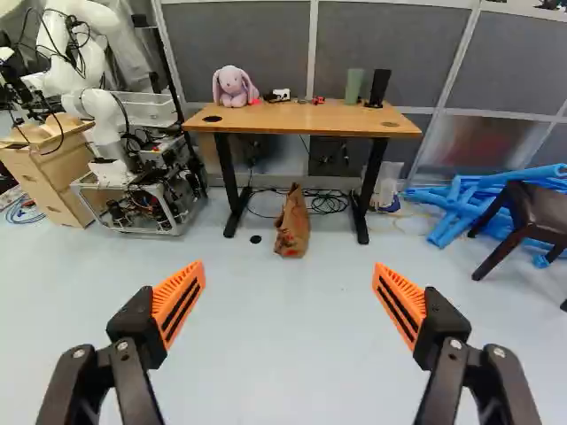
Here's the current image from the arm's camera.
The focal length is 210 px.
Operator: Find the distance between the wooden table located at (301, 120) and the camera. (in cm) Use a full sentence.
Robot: The camera sees the wooden table located at (301, 120) at a depth of 99.9 cm.
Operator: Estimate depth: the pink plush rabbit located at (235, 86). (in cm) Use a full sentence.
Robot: The camera is separated from the pink plush rabbit located at (235, 86) by 110.7 cm.
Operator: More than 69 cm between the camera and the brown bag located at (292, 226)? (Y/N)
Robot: Y.
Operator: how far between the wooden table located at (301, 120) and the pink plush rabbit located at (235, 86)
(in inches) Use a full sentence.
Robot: The distance separating the wooden table located at (301, 120) and the pink plush rabbit located at (235, 86) is roughly 17.0 in.
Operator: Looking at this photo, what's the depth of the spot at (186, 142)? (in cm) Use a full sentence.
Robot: Along the camera's viewing axis, the spot at (186, 142) is 133.8 cm out.
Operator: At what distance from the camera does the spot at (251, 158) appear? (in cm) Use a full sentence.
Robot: The distance between the lens and the spot at (251, 158) is 169.8 cm.
